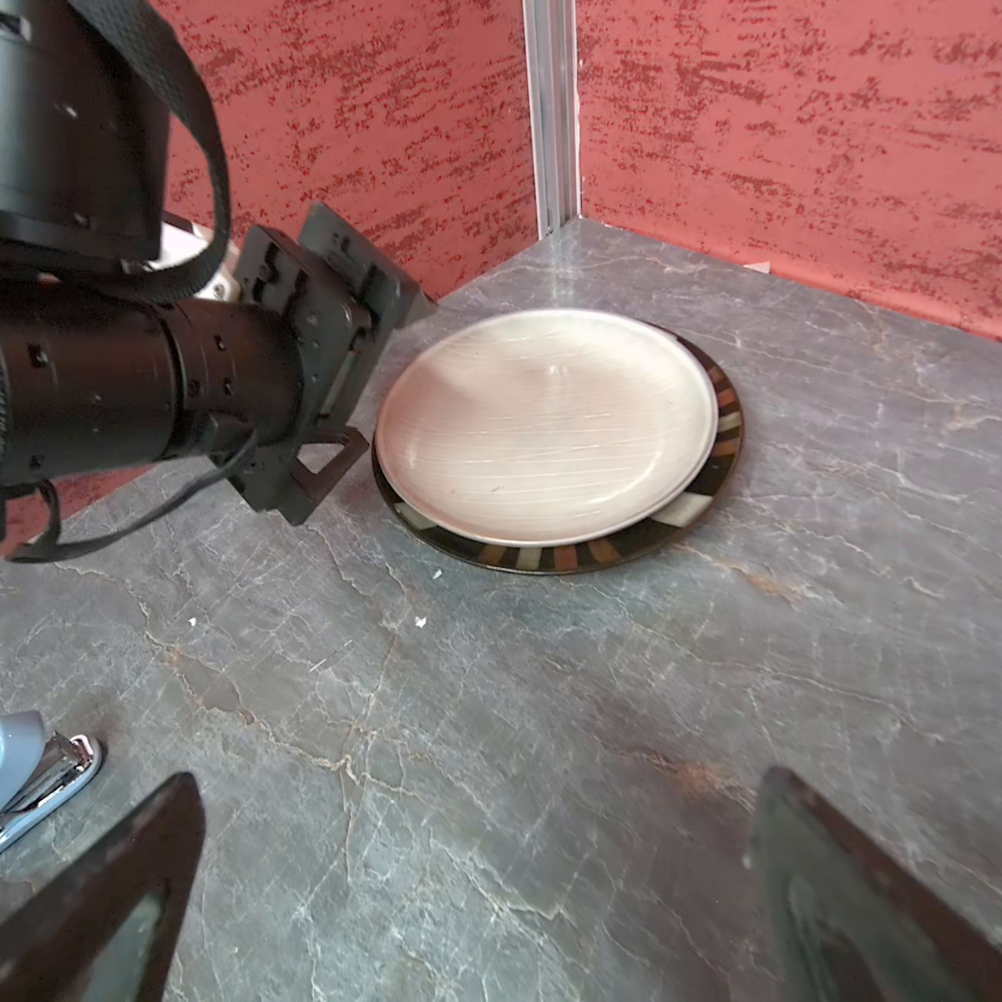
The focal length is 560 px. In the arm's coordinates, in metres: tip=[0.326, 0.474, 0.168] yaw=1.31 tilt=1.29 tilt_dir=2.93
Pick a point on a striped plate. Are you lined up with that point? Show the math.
Striped plate: at (553, 555)
Spot straight below the gripper: (543, 975)
Gap right in the picture ≈ 0.024 m
Gap up in the picture ≈ 0.150 m
Picture right, in the arm's axes = (cos(yaw), sin(yaw)) = (cos(1.31), sin(1.31)) = (0.258, 0.966)
Picture up, in the arm's axes = (-sin(yaw), cos(yaw)) = (-0.966, 0.258)
Move = gap right * picture right + gap up * picture up = 0.024 * (0.258, 0.966) + 0.150 * (-0.966, 0.258) = (-0.139, 0.062) m
New position = tip + move = (0.326, 0.474) + (-0.139, 0.062) = (0.187, 0.536) m
Length of the move = sqrt((-0.139)^2 + 0.062^2) = 0.152 m
Lined up (within 0.02 m)? 0.152 >= 0.02, so no
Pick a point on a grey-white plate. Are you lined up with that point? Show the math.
Grey-white plate: at (546, 427)
Spot straight below the gripper: (543, 975)
Gap right in the picture ≈ 0.031 m
Gap up in the picture ≈ 0.251 m
Picture right, in the arm's axes = (cos(yaw), sin(yaw)) = (cos(1.31), sin(1.31)) = (0.258, 0.966)
Picture up, in the arm's axes = (-sin(yaw), cos(yaw)) = (-0.966, 0.258)
Move = gap right * picture right + gap up * picture up = 0.031 * (0.258, 0.966) + 0.251 * (-0.966, 0.258) = (-0.234, 0.095) m
New position = tip + move = (0.326, 0.474) + (-0.234, 0.095) = (0.092, 0.569) m
Length of the move = sqrt((-0.234)^2 + 0.095^2) = 0.253 m
Lined up (within 0.02 m)? 0.253 >= 0.02, so no
